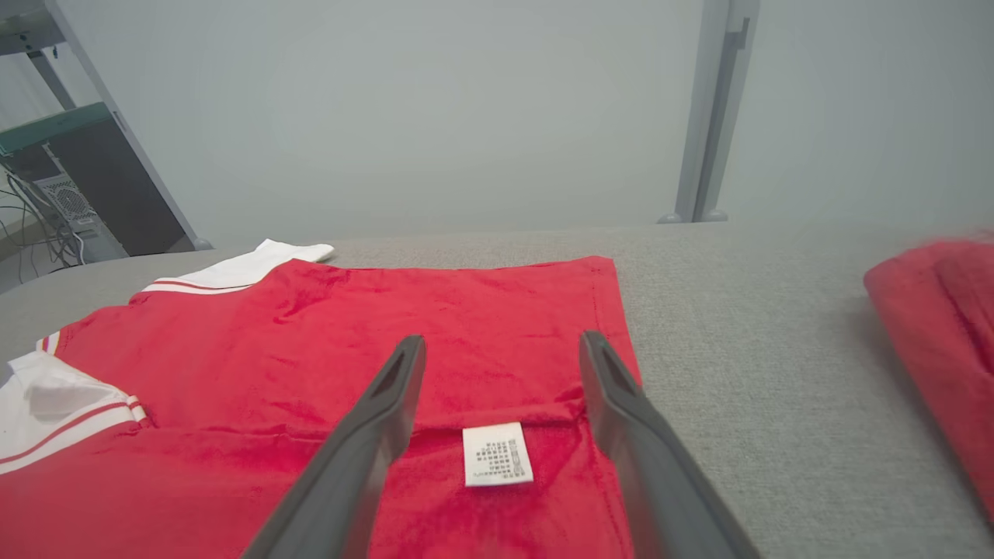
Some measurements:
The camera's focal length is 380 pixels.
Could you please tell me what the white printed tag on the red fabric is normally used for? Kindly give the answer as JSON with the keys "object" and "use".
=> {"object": "white printed tag", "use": "giving information about the fabric item, such as its material or care instructions"}
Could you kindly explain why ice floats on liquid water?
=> Ice floats because water expands as it freezes, making ice less dense than liquid water.
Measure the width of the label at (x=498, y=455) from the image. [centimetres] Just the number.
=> 2.7
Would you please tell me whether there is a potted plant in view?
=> No, there isn't one.
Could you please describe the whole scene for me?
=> Red fabric with white, red-striped trim lies on a grey surface, with a small white printed tag on it and two grey gripper fingers reaching in from the bottom. More red fabric is at the right edge. Behind the surface are pale panels with a grey metal post, and a dark box-shaped device with cables stands at the left.
